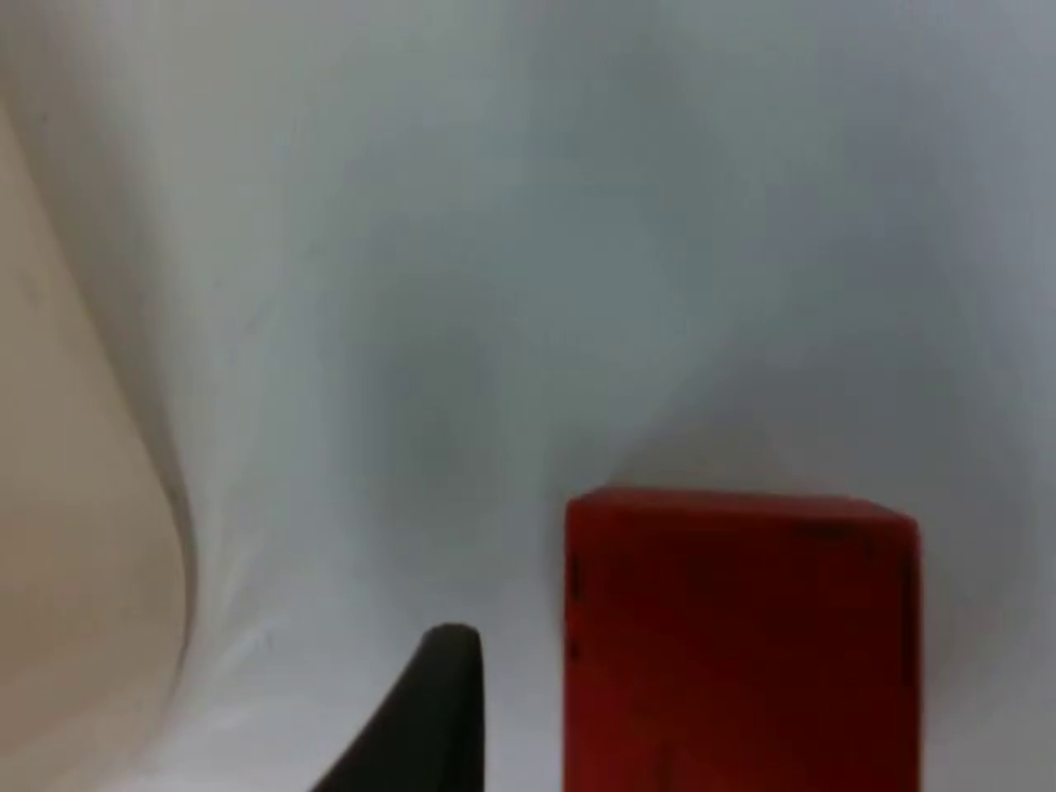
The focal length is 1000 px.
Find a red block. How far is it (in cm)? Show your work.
Location: (740, 636)
Endpoints: (565, 640), (921, 640)
Apparent size = 921 − 565 = 356 px
Real size ≈ 4.9 cm
Distance from the camera = focal length × real size / apparent size = 1000 × 4.9 / 356 = 13.8 cm
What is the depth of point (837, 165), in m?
0.188
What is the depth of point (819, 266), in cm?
18.8
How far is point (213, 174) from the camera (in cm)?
21.1
